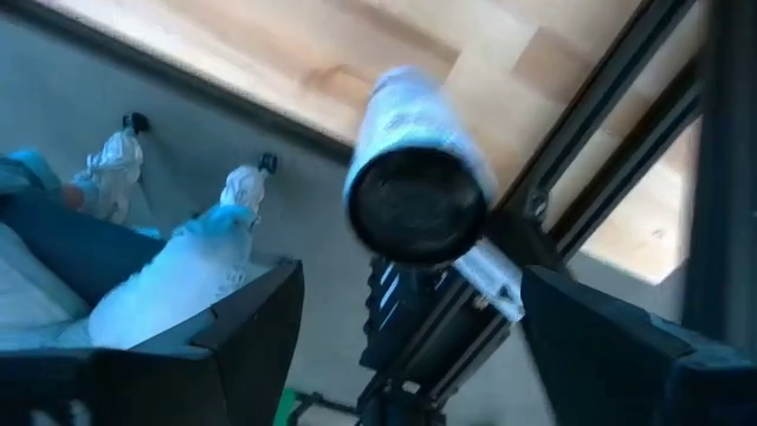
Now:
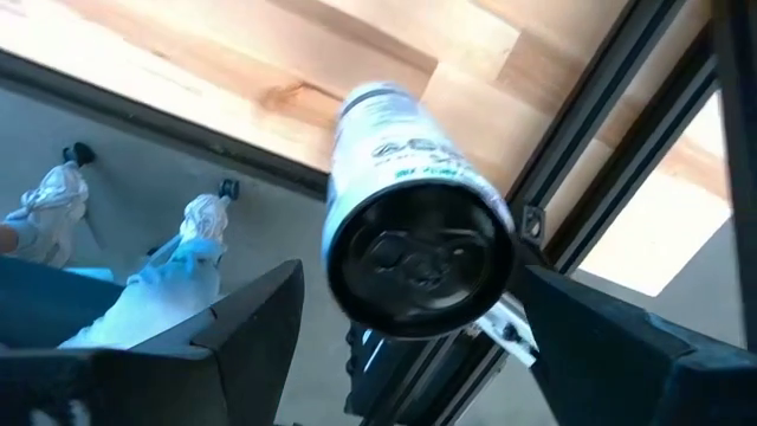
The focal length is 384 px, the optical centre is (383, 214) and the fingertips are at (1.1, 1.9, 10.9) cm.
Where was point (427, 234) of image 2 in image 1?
[421, 188]
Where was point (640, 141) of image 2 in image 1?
[645, 134]
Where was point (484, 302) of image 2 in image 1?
[465, 245]
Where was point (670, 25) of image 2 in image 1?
[675, 28]
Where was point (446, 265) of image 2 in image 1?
[435, 214]
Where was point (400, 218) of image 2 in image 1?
[403, 171]
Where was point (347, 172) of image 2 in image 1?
[367, 140]
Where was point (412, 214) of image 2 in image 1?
[409, 171]
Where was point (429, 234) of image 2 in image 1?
[423, 189]
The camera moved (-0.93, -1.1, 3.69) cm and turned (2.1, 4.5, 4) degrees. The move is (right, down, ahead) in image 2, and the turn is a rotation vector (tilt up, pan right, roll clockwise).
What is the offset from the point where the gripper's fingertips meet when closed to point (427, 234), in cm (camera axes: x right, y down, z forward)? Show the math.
Same point in image 1: (421, 188)
Lens distortion: small
With the camera's turn undone = (421, 188) rotated by (-2.1, -4.5, -4) degrees = (389, 201)
Shift in x = 389 − 427 = -38 px
Pixels from centre = 389 − 383 = 6 px
Depth = (focal length × move right − pixels from centre × move ahead) ÷ shift = (384 × (-0.93) − 6 × 3.69) ÷ (-38) = (-357.12 − 22.14) ÷ (-38) = -379.26 ÷ (-38) = 10.0 cm
Right of the camera = (x − centre x) × depth ÷ focal length = (427 − 383) × 10.0 ÷ 384 = 1.1 cm
Down from the camera = (y − centre y) × depth ÷ focal length = (234 − 214) × 10.0 ÷ 384 = 0.5 cm
From the fingertips = (right, down, depth) − fingertips = (1.1, 0.5, 10.0) − (1.1, 1.9, 10.9) = (0.0, -1.4, -0.9) cm
Between the fingers? maybe
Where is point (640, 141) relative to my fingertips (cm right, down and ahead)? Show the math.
Same point in image 1: (645, 134)
Lens distortion: small
With the camera's turn undone = (645, 134) rotated by (-2.1, -4.5, -4) degrees = (596, 136)
Shift in x = 596 − 640 = -44 px
Pixels from centre = 596 − 383 = 213 px
Depth = (focal length × move right − pixels from centre × move ahead) ÷ shift = (384 × (-0.93) − 213 × 3.69) ÷ (-44) = (-357.12 − 785.97) ÷ (-44) = -1143.09 ÷ (-44) = 26.0 cm
Right of the camera ≈ 17.6 cm
Down from the camera ≈ -5.0 cm
From the fingertips = (right, down, depth) − fingertips = (17.6, -5.0, 26.0) − (1.1, 1.9, 10.9) = (16.5, -6.9, 15.1) cm
Between the fingers? no
